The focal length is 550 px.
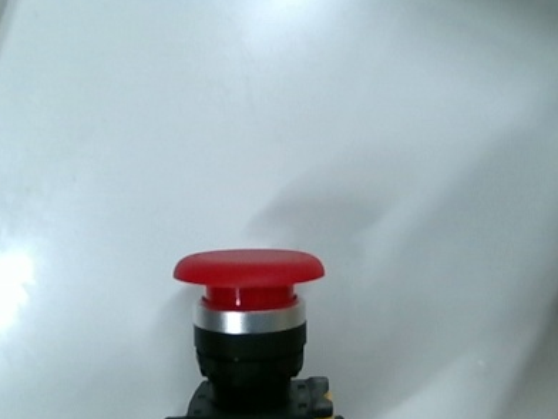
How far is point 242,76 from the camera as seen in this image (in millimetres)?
185

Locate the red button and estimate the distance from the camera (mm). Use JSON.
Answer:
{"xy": [246, 314], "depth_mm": 139}

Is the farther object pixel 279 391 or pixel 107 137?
pixel 107 137

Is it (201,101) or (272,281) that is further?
(201,101)

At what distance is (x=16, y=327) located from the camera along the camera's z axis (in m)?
0.198

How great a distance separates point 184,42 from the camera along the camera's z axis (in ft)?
0.602

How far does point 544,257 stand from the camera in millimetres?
191

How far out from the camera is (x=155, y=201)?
0.191m

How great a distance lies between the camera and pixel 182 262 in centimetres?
14.7

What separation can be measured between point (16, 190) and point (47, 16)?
0.058 metres

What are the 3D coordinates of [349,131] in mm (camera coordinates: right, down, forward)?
(24, -26, 186)

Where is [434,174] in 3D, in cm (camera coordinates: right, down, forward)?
(5.3, -1.2, 18.8)

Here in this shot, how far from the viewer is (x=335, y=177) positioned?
7.41 inches

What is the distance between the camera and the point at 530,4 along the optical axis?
0.181 meters

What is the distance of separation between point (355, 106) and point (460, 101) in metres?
0.035

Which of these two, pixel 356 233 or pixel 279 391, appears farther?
pixel 356 233

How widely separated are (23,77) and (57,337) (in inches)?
3.56

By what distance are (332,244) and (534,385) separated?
9.3 centimetres
